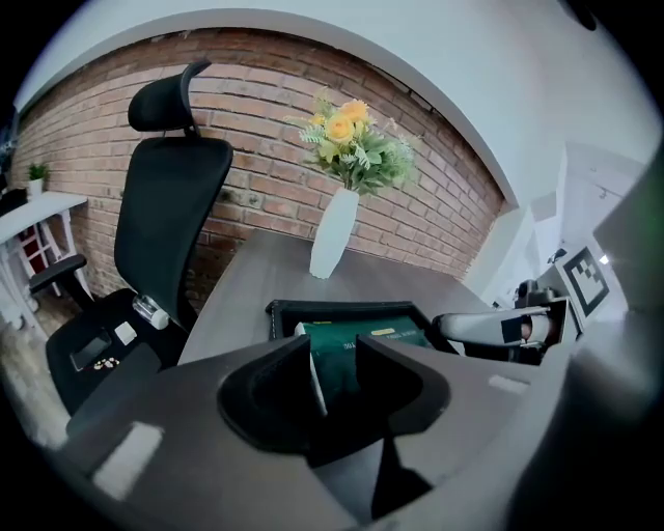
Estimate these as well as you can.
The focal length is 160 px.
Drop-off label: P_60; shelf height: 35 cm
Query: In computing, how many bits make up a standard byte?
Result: Eight bits
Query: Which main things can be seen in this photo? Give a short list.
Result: Office chair, flowers, vase, brick wall, table, gripper
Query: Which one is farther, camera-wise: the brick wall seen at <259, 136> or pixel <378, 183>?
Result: the brick wall seen at <259, 136>
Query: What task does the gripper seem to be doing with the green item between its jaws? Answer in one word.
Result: Grasping
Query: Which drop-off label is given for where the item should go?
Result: P_60
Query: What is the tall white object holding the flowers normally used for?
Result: Displaying flowers
